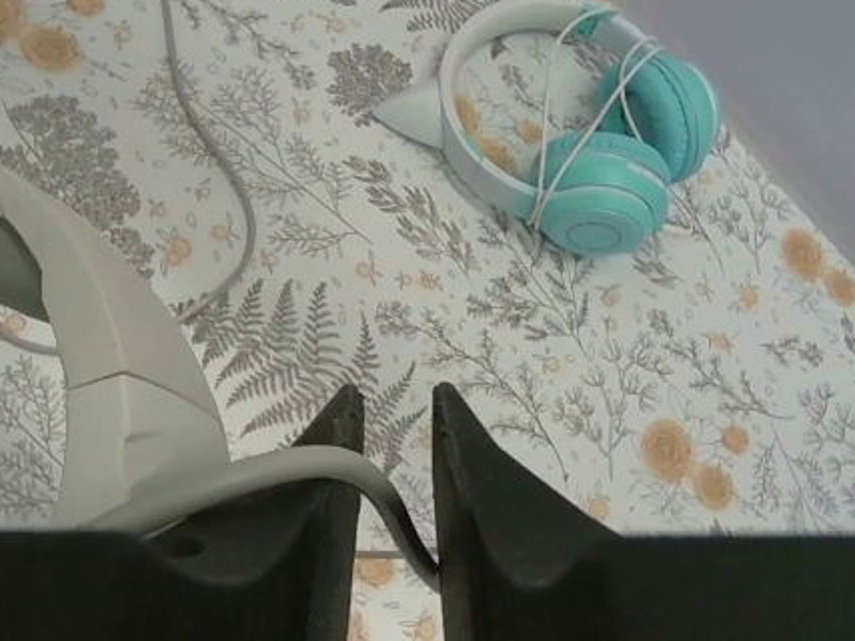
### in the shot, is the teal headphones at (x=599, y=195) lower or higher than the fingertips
higher

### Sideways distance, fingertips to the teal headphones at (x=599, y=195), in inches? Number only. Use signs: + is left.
-4.6

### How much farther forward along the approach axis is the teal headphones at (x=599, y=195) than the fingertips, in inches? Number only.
10.4

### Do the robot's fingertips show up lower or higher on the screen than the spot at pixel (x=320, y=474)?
higher

